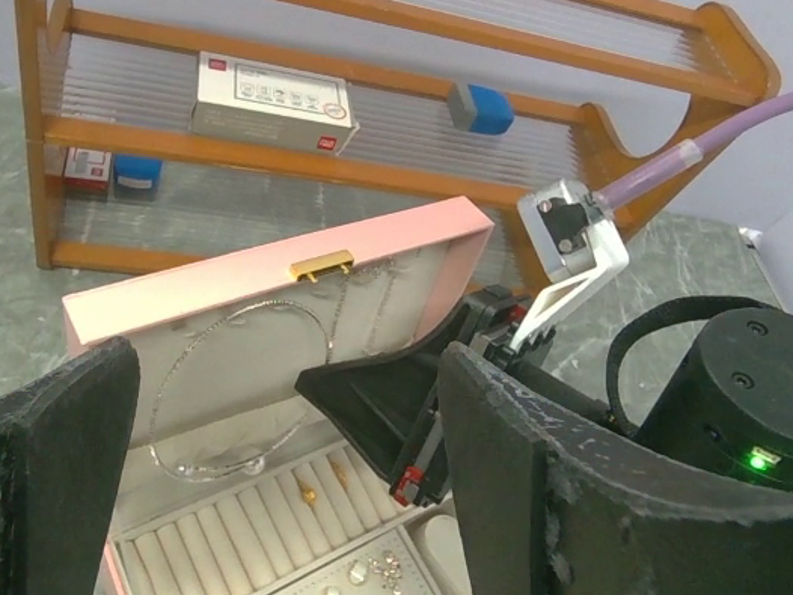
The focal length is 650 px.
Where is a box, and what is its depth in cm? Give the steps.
Pixel: (264, 104)
Opposite edges: (198, 93), (353, 117)
Span in the image = sqrt((353 - 198)**2 + (117 - 93)**2) = 157 px
True span ~ 11.2 cm
Depth = focal length * true span / span in the image = 650 * 11.2 / 157 = 46.4 cm
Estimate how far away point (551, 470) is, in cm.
8.1
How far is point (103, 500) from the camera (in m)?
0.125
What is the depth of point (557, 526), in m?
0.079
